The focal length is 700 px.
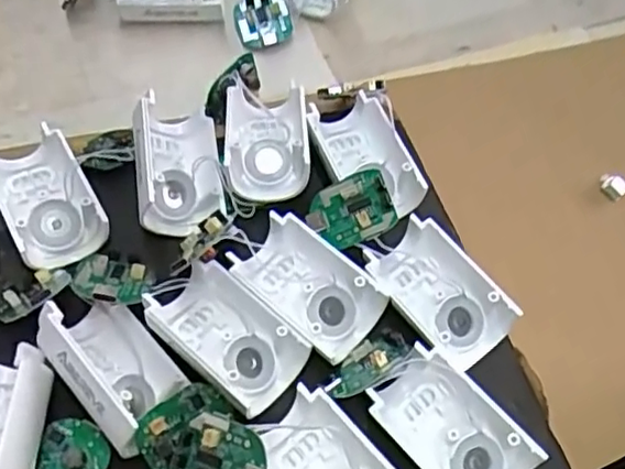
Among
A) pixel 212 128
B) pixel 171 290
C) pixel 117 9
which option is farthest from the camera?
pixel 117 9

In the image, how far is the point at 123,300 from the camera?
264 millimetres

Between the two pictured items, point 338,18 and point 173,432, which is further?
point 338,18

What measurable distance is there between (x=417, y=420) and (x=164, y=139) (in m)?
0.162

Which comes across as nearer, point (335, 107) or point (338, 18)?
point (335, 107)

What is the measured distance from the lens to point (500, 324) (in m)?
0.271

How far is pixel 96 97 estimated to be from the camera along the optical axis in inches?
13.67

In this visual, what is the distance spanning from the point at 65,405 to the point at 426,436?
0.131m

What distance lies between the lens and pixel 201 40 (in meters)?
0.376

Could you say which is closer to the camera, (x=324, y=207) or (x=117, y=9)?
(x=324, y=207)

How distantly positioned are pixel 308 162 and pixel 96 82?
0.143m

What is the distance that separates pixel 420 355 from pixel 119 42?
0.241m

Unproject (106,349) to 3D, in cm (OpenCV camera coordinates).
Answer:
(-7.9, 4.4, 27.1)

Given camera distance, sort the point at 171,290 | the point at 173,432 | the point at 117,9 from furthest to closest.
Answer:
the point at 117,9
the point at 171,290
the point at 173,432

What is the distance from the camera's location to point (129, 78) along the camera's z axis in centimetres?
36.1

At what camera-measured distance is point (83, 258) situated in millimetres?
287

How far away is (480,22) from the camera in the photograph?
0.389 meters

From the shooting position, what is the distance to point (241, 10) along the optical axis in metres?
0.373

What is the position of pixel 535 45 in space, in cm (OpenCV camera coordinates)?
(12.3, -10.4, 37.9)

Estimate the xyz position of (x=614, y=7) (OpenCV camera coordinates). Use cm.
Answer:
(17.5, -13.1, 39.6)

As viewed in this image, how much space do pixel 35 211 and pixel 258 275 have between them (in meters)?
0.094

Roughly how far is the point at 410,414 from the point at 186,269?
101 mm

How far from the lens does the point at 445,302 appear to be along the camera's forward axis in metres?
0.271
